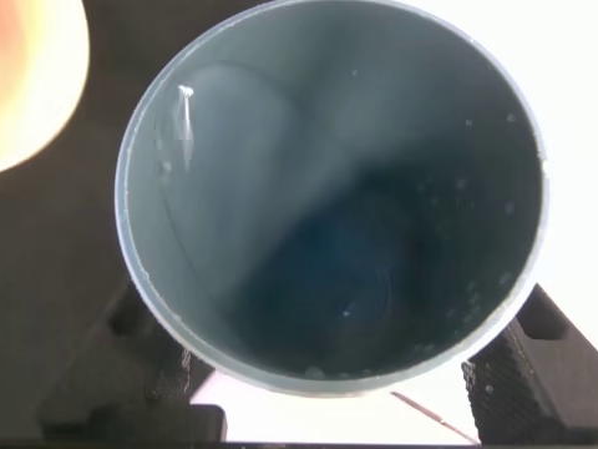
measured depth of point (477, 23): 15 inches
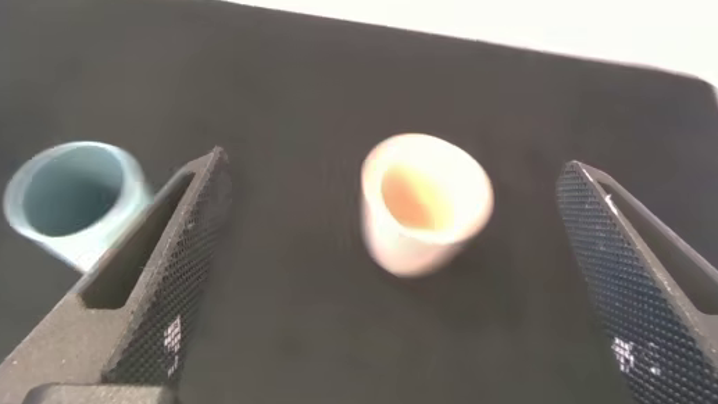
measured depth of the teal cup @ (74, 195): 12 inches
